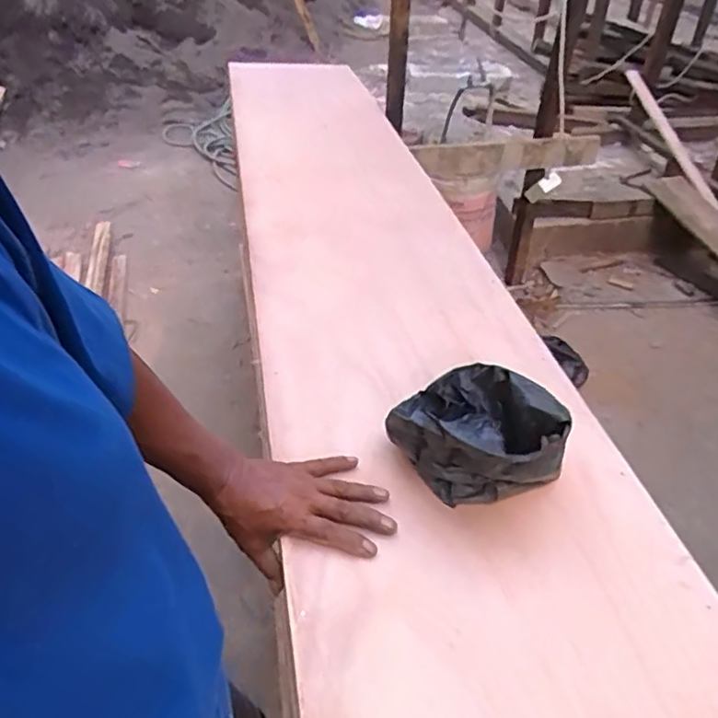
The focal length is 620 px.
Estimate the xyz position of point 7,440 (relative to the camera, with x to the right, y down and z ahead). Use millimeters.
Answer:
(-131, 30, 231)

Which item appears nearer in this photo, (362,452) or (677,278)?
(362,452)

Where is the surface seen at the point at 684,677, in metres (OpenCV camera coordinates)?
(0.277, 0.272, 0.527)

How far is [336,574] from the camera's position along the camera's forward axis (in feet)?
1.934

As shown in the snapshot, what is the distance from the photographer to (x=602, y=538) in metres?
0.633

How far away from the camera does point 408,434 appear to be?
25.78 inches

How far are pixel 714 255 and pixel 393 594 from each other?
2205mm

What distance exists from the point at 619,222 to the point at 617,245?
3.60 inches

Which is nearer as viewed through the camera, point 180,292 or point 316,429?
point 316,429

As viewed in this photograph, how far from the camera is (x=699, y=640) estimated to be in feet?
1.816

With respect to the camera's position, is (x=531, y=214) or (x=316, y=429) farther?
(x=531, y=214)

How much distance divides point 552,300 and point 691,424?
0.672m

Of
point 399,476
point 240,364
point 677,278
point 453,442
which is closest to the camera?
point 453,442

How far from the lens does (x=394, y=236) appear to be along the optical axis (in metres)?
1.151

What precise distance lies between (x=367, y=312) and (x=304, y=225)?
319mm

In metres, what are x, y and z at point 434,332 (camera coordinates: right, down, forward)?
(0.111, -0.038, 0.905)

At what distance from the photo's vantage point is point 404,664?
1.724 feet

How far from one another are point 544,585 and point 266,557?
27.8 cm

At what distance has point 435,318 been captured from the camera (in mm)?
940

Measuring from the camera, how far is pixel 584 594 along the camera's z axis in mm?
587

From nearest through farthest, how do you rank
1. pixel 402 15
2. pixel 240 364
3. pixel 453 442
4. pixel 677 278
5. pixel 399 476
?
pixel 453 442
pixel 399 476
pixel 402 15
pixel 240 364
pixel 677 278

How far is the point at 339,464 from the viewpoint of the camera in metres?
0.685

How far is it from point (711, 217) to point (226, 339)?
1817 millimetres
